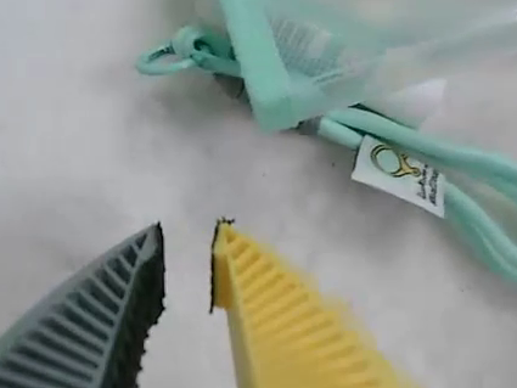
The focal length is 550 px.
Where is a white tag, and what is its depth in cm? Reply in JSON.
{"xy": [398, 178], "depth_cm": 17.3}
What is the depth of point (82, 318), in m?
0.097
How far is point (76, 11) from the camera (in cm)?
20.8
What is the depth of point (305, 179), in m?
0.192
